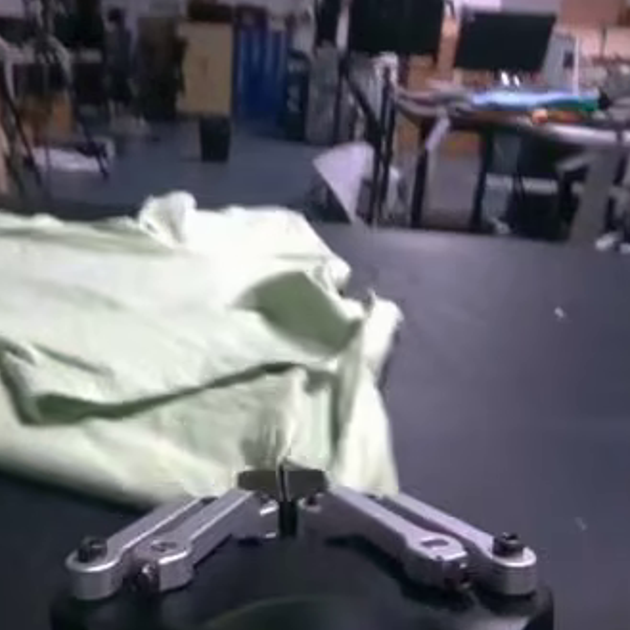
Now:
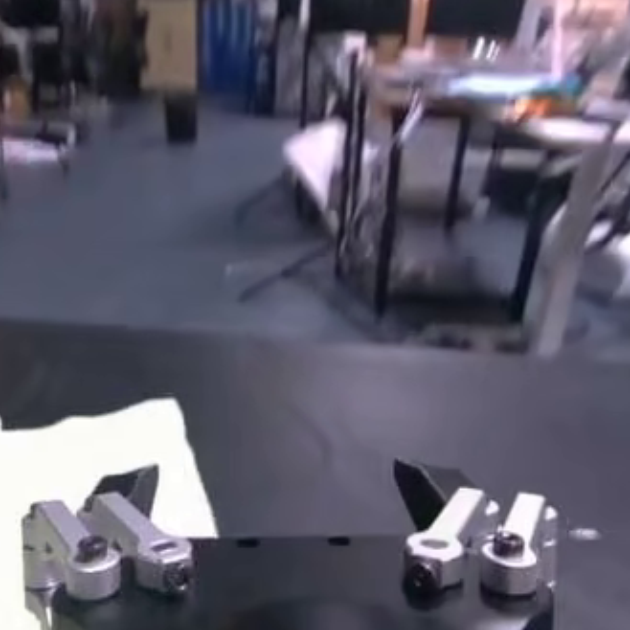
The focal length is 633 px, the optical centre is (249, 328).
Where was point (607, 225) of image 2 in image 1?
[616, 234]
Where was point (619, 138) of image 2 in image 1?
[629, 139]
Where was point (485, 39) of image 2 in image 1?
[509, 73]
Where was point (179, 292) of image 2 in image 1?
hidden
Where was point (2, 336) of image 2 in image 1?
[121, 213]
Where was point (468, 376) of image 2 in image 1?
[481, 249]
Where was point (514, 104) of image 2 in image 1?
[533, 115]
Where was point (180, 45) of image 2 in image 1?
[216, 72]
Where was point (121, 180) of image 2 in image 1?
[156, 191]
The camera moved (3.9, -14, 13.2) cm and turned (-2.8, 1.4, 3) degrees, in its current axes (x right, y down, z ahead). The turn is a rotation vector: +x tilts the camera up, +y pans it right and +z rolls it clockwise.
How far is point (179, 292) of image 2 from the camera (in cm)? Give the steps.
In image 1: hidden, so can't triangulate
Depth ≈ 253.3 cm
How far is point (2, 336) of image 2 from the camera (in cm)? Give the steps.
In image 1: (121, 213)
Lens distortion: small
Corrected for the turn = (121, 213) rotated by (2.8, -1.4, -3) degrees = (97, 187)
Disparity in y = 187 - 336 = -149 px
Pixels from centre = 187 - 328 = -141 px
Depth = (focal length × move down - pixels from centre × move ahead) / disparity = (633 × (-14) - (-141) × 13.2) / (-149) = (-8862 - (-1861.2)) / (-149) = -7000.8 / (-149) = 47.0 cm
